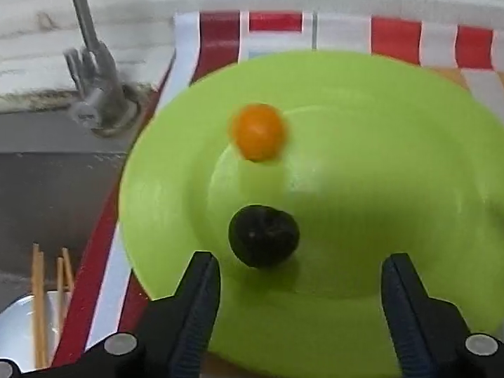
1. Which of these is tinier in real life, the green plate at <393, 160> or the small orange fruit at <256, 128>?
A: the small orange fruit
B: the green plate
A: the small orange fruit
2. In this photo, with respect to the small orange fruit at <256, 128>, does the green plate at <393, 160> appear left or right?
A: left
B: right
B: right
